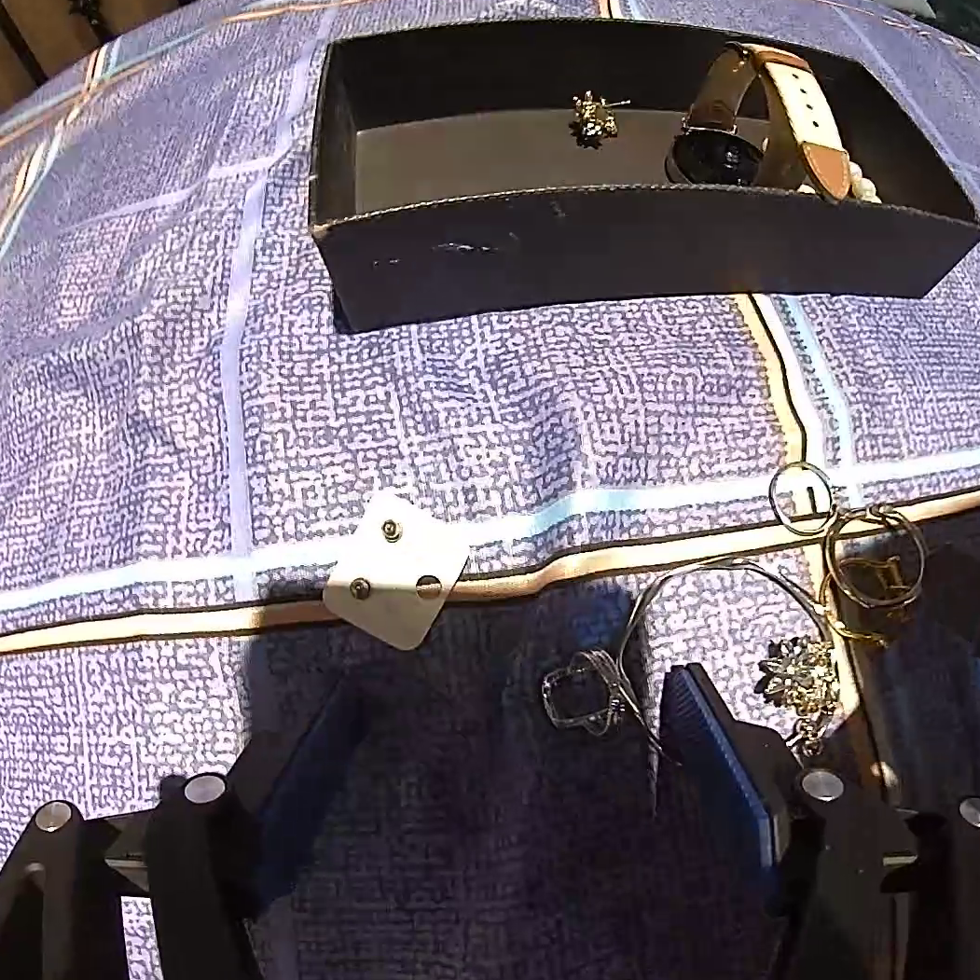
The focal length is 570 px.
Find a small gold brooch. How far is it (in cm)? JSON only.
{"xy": [596, 115], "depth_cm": 16.1}
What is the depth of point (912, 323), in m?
0.153
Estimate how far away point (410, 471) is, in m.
0.132
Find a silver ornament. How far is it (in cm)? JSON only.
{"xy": [580, 697], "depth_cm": 11.9}
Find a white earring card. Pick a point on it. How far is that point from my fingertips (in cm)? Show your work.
Where the fingertips would meet: pixel (518, 674), depth ≈ 13.1 cm
White earring card: pixel (396, 576), depth ≈ 12.5 cm
Forward = object depth - fingertip depth = 12.5 - 13.1 = -0.6 cm
Right of the fingertips ≈ -2.7 cm
Down from the fingertips ≈ -2.3 cm
Straight-line distance = √(forward² + right² + down²) = √((-0.6)² + (-2.7)² + (-2.3)²) = 3.6 cm
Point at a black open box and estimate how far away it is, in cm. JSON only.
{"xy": [641, 241], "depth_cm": 12.6}
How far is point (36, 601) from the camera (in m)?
0.118
